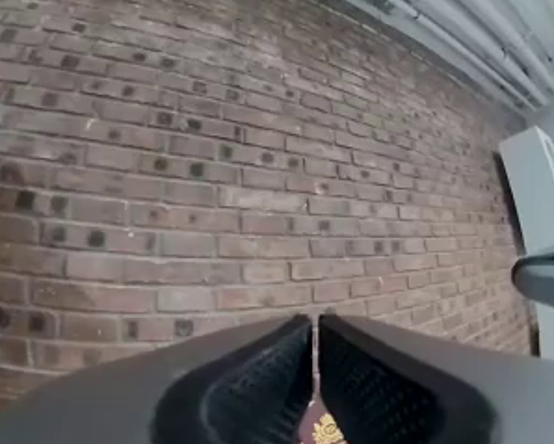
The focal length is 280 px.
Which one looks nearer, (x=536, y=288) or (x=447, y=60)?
(x=536, y=288)

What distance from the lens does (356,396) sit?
91 millimetres

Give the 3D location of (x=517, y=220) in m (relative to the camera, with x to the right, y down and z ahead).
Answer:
(1.458, 0.044, 1.364)

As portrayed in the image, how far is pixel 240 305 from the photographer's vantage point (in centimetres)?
63.9

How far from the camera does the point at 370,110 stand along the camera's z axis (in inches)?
38.36

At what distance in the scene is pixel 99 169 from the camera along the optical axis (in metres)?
0.564

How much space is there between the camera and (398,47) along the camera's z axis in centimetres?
121.6

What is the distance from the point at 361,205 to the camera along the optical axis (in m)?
0.851

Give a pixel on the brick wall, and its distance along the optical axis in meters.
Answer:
(177, 179), 0.635 meters

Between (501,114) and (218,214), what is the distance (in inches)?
91.66

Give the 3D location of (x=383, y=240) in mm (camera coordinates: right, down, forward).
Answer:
(338, 66, 857)

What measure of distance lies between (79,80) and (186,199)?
0.405 meters

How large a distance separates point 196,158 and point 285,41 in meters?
0.575

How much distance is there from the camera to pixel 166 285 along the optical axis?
58.4cm

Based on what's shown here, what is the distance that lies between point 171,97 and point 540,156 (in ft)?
5.807

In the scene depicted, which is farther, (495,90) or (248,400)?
(495,90)

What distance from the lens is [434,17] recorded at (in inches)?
47.09
